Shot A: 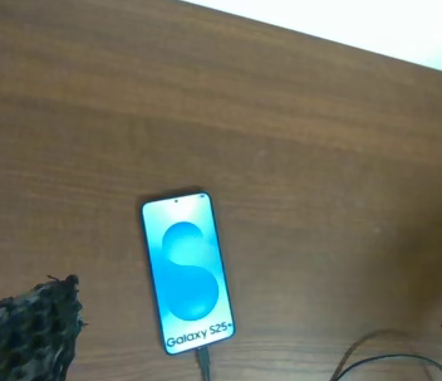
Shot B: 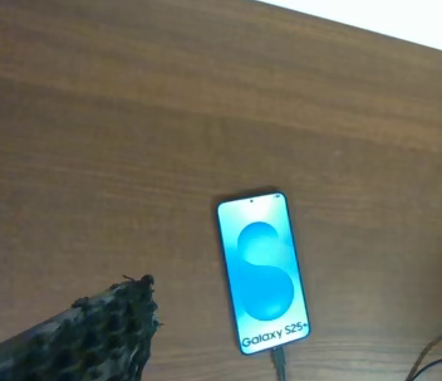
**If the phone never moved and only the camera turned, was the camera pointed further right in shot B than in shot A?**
No.

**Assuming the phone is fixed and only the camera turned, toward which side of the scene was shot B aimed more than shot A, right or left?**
Left.

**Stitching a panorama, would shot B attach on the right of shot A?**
No.

